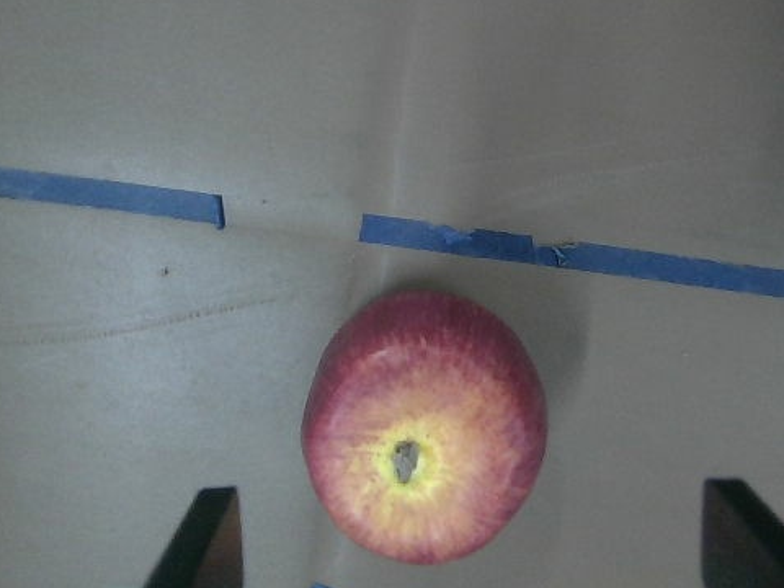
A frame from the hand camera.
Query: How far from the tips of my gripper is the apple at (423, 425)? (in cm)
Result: 4.5 cm, roughly.
